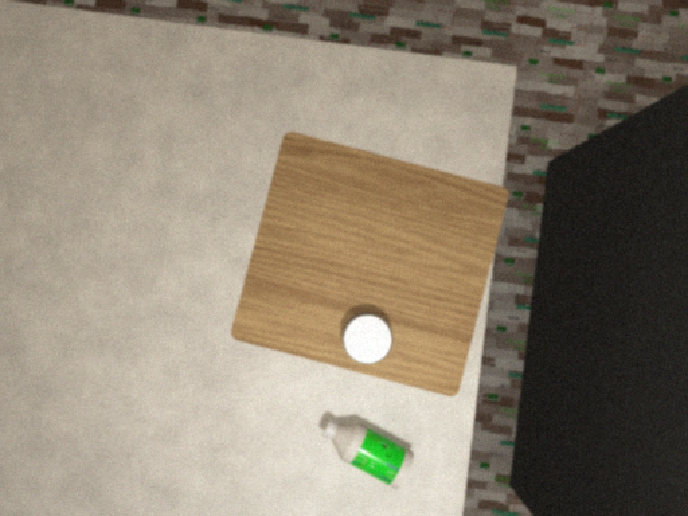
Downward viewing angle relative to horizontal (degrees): 88°
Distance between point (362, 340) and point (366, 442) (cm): 16 centimeters
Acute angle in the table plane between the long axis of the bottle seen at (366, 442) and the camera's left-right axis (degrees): 29°
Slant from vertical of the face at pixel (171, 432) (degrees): 90°
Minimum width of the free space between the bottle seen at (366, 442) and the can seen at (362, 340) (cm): 10 centimeters
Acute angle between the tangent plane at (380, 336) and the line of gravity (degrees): 90°
